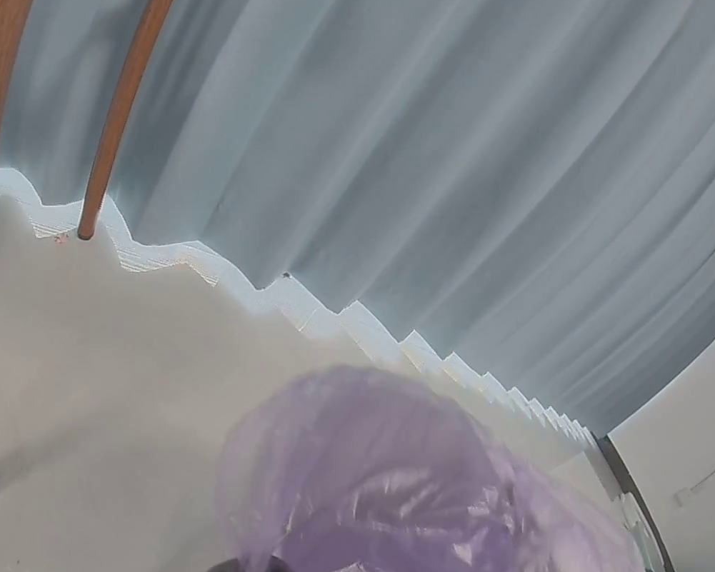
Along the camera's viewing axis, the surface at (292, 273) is 76 cm out.
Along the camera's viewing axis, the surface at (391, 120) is 65 cm out.
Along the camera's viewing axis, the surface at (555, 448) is 133 cm out.
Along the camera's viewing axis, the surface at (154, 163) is 49 cm out.
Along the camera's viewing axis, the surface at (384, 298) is 87 cm out.
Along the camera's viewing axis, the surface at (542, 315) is 109 cm out.
